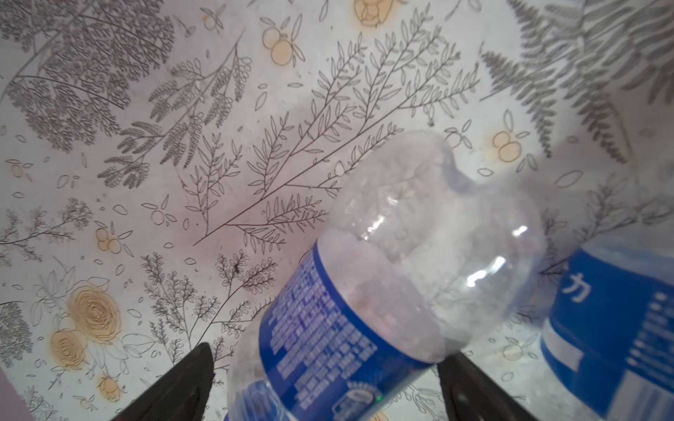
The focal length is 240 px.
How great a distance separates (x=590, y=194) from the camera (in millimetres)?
101

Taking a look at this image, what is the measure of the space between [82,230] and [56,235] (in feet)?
0.07

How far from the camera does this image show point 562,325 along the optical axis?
89 millimetres

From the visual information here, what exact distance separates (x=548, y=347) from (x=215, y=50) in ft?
0.62

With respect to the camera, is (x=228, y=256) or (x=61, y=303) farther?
(x=61, y=303)

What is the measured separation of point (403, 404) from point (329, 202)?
116mm

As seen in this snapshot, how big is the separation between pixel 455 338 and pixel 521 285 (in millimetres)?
41

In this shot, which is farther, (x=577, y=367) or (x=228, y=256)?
(x=228, y=256)

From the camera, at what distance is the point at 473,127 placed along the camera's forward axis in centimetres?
10.2

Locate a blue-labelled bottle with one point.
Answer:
(420,255)

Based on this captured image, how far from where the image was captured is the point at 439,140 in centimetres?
10.5

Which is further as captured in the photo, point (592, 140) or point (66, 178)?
point (66, 178)

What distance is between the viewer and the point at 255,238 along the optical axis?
0.13 meters

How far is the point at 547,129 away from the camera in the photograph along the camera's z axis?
9.9 centimetres

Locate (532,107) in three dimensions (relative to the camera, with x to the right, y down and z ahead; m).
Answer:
(0.085, -0.044, 0.098)

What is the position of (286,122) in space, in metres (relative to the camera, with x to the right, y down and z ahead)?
(-0.020, -0.045, 0.114)

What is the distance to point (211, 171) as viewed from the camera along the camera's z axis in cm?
12.4

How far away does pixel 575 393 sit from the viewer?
0.268ft
